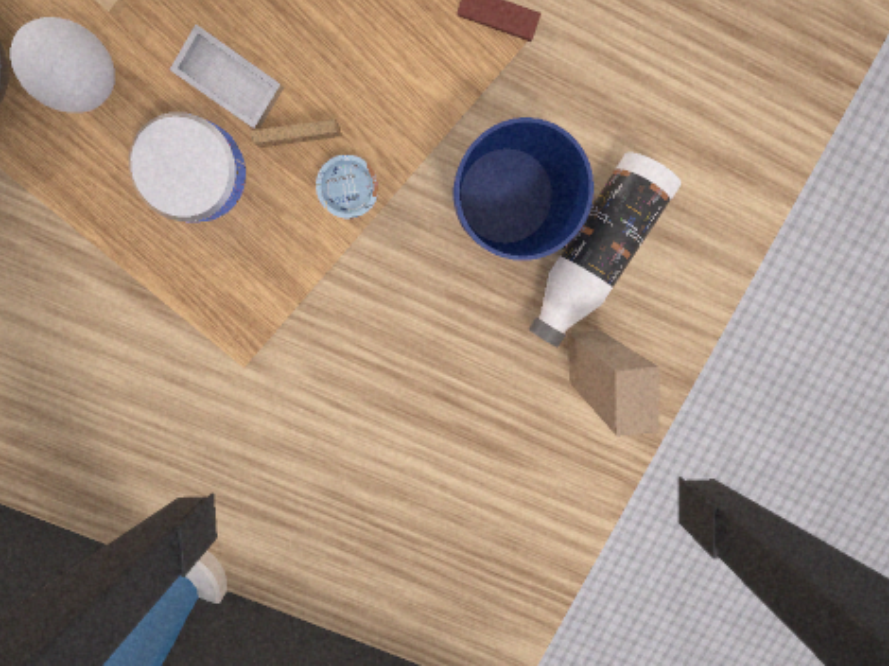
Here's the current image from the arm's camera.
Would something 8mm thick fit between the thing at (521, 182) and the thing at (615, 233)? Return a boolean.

True

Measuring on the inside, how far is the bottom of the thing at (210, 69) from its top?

~8mm.

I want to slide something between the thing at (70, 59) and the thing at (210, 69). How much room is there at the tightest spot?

~41mm.

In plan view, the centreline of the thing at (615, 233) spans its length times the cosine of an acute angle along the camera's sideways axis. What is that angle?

~59 degrees.

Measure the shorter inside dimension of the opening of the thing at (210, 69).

~32mm.

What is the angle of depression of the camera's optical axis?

~79 degrees.

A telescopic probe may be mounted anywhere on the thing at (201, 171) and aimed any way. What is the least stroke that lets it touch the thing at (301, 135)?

~16mm.

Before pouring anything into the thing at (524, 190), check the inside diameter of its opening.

~92mm.

